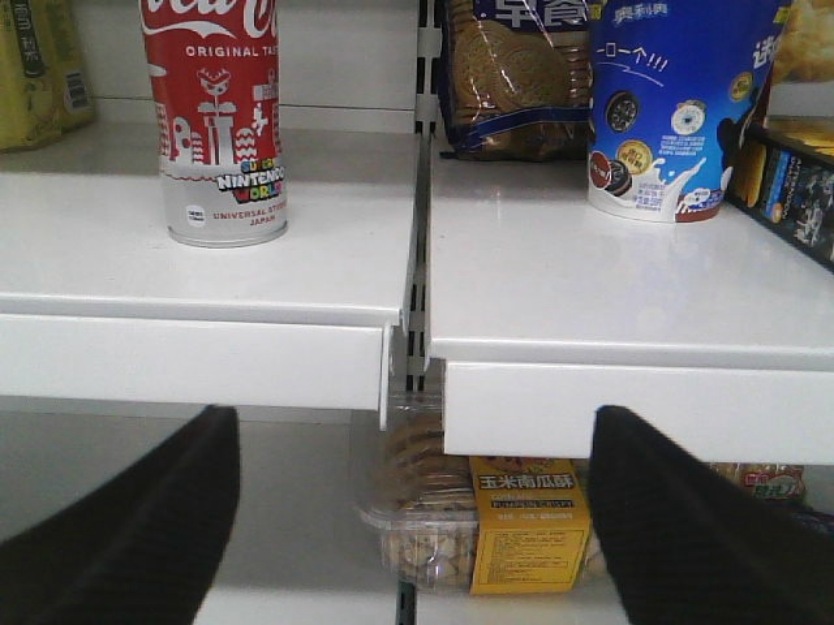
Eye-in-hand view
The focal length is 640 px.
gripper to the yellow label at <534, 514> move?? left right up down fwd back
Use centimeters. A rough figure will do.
right: 8 cm, down: 21 cm, forward: 24 cm
